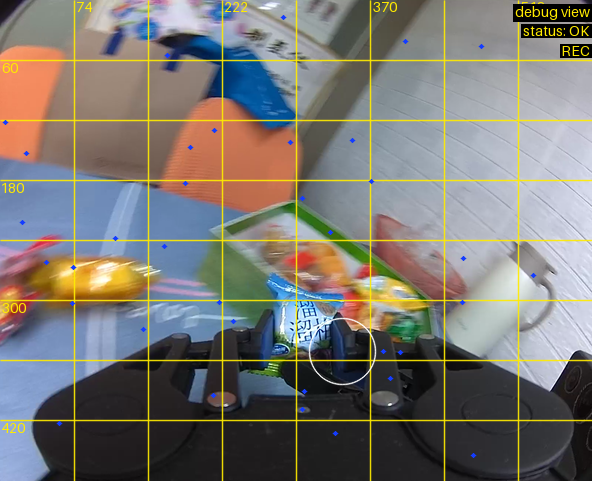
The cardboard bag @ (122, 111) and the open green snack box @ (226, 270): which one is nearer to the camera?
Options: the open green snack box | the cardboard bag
the open green snack box
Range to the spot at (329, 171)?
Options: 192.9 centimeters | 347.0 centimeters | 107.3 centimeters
107.3 centimeters
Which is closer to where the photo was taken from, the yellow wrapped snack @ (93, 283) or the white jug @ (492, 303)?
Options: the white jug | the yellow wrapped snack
the yellow wrapped snack
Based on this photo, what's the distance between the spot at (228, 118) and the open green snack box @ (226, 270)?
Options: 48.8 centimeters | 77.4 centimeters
48.8 centimeters
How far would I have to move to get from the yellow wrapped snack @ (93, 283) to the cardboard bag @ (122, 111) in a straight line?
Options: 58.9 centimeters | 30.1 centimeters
58.9 centimeters
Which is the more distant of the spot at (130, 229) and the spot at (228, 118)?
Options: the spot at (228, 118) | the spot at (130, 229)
the spot at (228, 118)
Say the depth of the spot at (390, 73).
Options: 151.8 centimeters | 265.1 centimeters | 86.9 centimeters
86.9 centimeters
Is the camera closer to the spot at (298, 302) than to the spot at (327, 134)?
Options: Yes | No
Yes
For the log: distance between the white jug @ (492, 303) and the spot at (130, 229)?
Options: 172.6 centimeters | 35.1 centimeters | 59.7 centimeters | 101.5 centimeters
59.7 centimeters
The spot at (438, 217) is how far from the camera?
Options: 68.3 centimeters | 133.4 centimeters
68.3 centimeters
